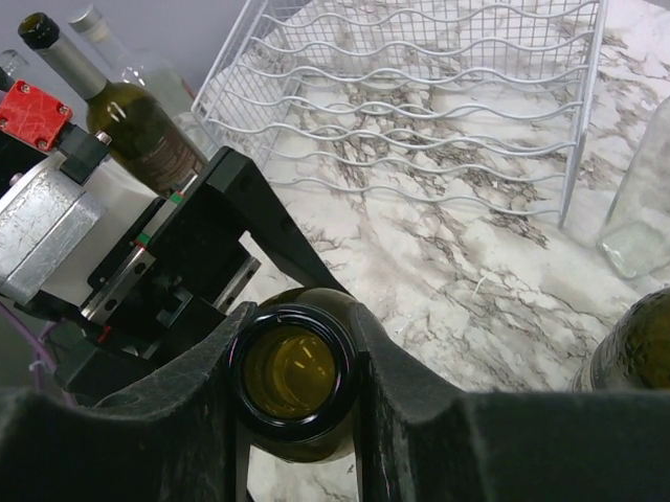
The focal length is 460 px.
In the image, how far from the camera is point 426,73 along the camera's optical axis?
60.2 cm

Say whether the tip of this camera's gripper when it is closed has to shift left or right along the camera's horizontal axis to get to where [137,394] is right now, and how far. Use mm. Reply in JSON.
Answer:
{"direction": "left", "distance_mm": 24}

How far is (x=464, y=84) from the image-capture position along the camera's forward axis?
576 mm

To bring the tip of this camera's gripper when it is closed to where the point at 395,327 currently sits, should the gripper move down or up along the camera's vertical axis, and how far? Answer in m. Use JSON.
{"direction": "down", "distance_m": 0.058}

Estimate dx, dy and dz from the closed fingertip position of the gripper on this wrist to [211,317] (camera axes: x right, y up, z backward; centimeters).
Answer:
(-5.9, -1.7, -10.1)

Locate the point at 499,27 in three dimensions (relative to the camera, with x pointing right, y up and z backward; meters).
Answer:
(0.216, 0.293, -0.599)

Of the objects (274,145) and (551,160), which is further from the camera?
(274,145)

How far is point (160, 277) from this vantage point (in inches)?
8.74

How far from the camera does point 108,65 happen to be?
1.655 feet

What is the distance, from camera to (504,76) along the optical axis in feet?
1.835

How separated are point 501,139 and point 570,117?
7.7cm

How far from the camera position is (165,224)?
197mm

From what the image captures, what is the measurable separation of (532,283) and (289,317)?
38.9 centimetres

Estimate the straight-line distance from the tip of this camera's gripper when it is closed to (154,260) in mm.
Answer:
100

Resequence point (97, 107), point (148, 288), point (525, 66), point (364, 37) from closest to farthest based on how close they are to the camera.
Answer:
point (148, 288) → point (97, 107) → point (525, 66) → point (364, 37)

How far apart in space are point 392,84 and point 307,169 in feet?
0.542

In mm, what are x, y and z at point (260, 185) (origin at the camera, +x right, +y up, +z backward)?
(-35, 31, -213)

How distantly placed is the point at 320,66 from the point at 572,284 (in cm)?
45.3

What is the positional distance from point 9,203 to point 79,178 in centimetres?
2.2

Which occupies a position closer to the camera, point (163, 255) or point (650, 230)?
point (163, 255)

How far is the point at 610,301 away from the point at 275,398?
0.410 m

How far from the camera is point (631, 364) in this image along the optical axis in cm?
22.6

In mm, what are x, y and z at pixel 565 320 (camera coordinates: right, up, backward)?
(212, -64, -421)

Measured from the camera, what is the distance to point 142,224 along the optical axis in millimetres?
198

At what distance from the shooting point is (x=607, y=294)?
42.1 centimetres

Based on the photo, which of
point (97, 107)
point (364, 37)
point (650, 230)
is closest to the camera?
point (650, 230)

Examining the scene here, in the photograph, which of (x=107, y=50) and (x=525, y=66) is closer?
(x=107, y=50)
